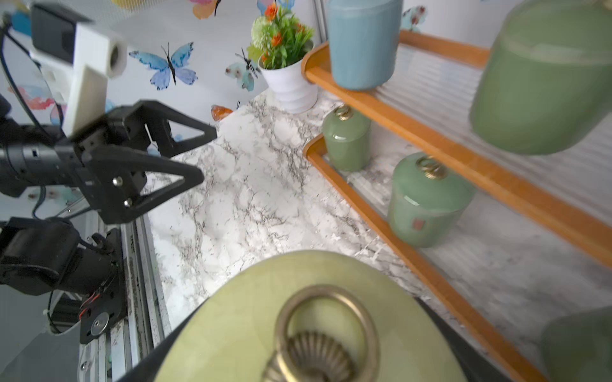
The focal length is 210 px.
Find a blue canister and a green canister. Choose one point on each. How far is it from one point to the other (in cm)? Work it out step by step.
Blue canister: at (364, 23), depth ≈ 19.1 cm
Green canister: at (432, 194), depth ≈ 21.4 cm
Gap in the image plane ≈ 16.1 cm
Depth gap = 21.4 - 19.1 = 2.3 cm
Distance = √(gap in the image plane² + depth gap²) = √(16.1² + 2.3²) = 16.3 cm
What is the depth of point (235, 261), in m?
0.35
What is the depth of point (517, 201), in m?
0.15
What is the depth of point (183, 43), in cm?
52.8
